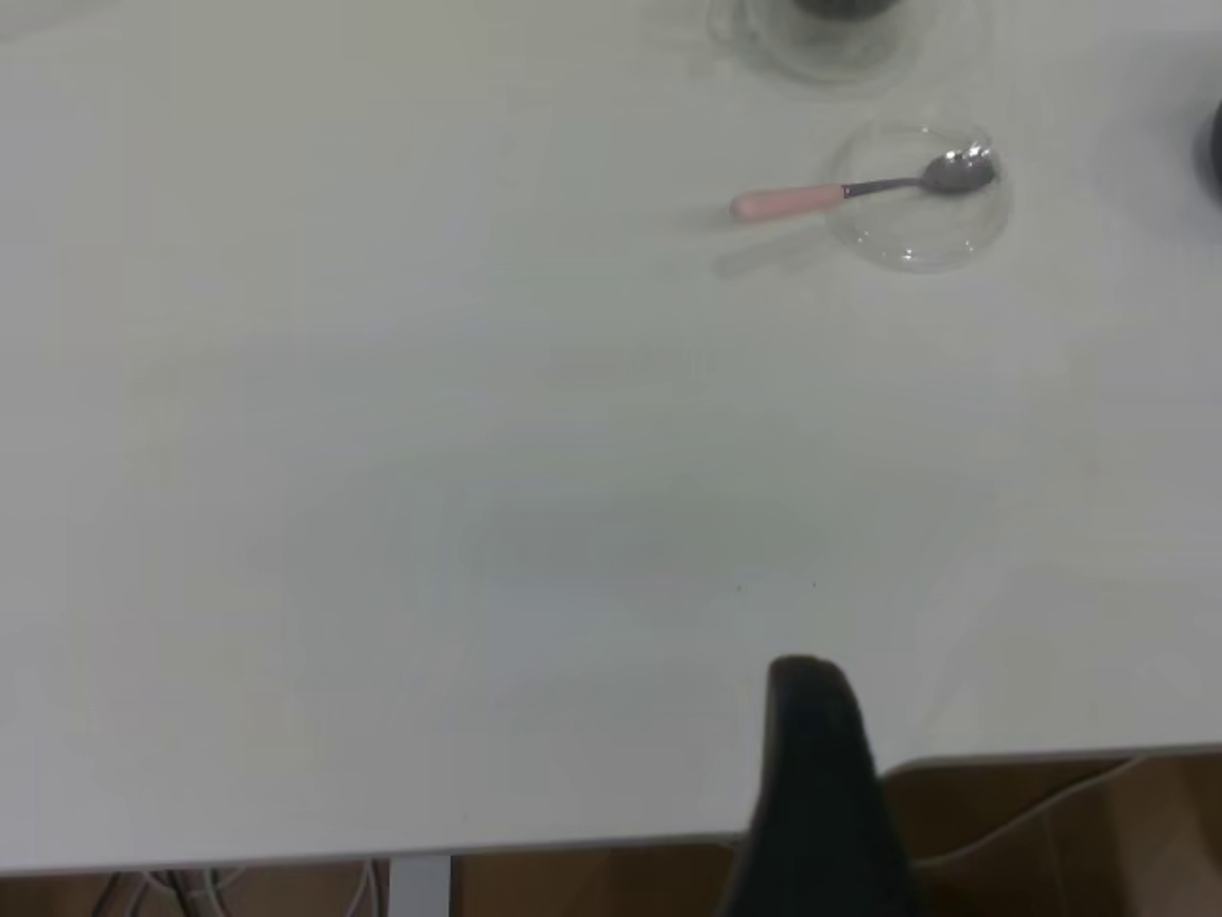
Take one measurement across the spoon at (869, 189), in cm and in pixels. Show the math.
Physical size ≈ 13.3 cm
Opposite edges: (735, 218), (993, 164)
Size in pixels = √((993 − 735)² + (218 − 164)²) = 264 px
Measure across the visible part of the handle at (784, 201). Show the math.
Physical size ≈ 5.6 cm
Opposite edges: (731, 211), (844, 190)
Size in pixels = √((844 − 731)² + (211 − 190)²) = 115 px
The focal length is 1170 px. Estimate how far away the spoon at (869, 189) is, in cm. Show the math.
Distance from the camera = focal length × physical size / size in pixels = 1170 × 13.3 / 264 = 58.9 cm
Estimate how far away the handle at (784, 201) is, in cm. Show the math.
Distance from the camera = focal length × physical size / size in pixels = 1170 × 5.6 / 115 = 57.0 cm
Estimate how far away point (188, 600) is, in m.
0.499
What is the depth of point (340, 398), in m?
0.540
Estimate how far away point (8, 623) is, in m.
0.496
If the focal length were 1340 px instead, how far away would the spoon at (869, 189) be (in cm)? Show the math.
Distance from the camera = focal length × physical size / size in pixels = 1340 × 13.3 / 264 = 67.5 cm
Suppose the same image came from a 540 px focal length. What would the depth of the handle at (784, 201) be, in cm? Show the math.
Distance from the camera = focal length × physical size / size in pixels = 540 × 5.6 / 115 = 26.3 cm
